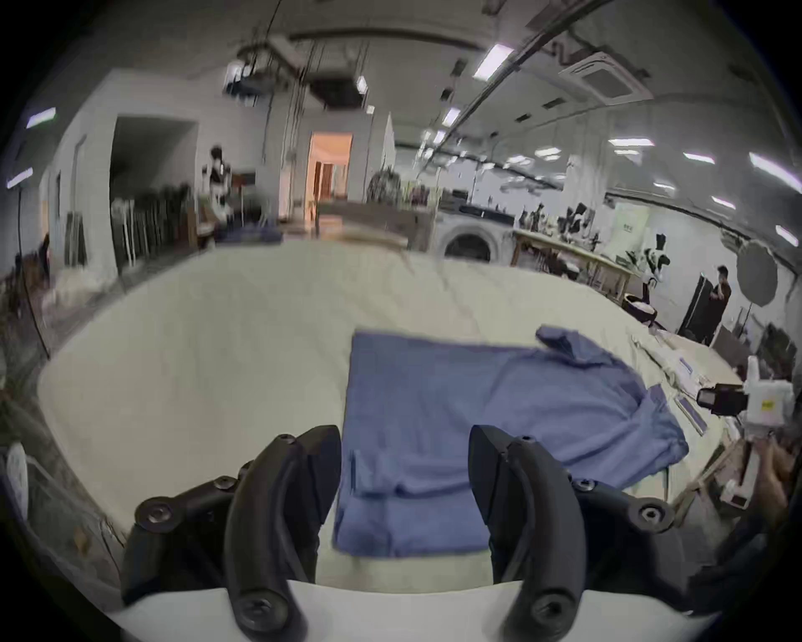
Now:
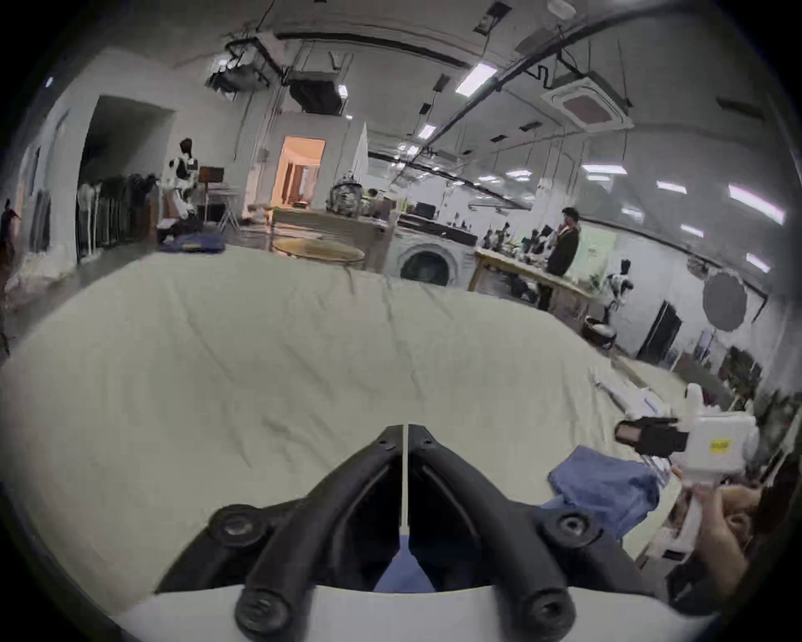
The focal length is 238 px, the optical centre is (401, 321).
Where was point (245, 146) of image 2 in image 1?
[273, 148]
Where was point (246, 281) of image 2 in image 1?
[313, 265]
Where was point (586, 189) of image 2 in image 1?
[616, 164]
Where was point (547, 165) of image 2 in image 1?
[575, 142]
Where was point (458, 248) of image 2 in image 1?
[496, 229]
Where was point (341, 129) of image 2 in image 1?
[366, 123]
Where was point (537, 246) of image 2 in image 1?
[572, 225]
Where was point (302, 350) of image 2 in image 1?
[381, 313]
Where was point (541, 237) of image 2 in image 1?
[576, 215]
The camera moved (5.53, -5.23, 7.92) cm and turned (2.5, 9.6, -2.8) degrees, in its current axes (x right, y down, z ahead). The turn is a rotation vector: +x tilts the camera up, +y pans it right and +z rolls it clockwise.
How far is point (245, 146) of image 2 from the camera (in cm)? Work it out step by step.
Match in image 1: (273, 148)
Lens distortion: too large to triangulate
Depth ~ 371.1 cm
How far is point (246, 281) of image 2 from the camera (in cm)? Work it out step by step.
Match in image 1: (313, 265)
Lens distortion: too large to triangulate
Depth ~ 57.4 cm
